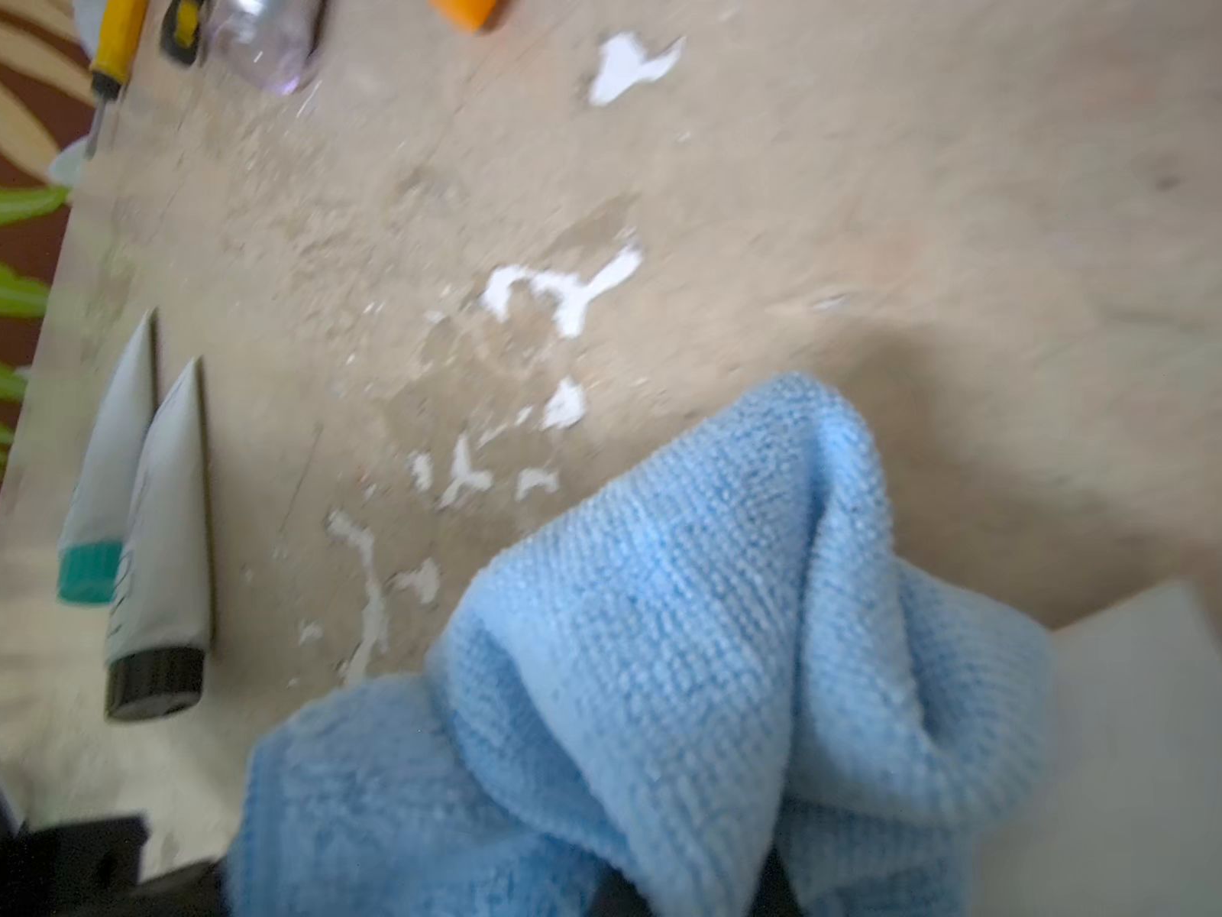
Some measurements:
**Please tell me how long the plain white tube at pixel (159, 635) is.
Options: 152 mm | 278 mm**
152 mm

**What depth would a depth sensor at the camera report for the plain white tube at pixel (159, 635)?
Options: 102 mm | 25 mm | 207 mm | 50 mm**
207 mm

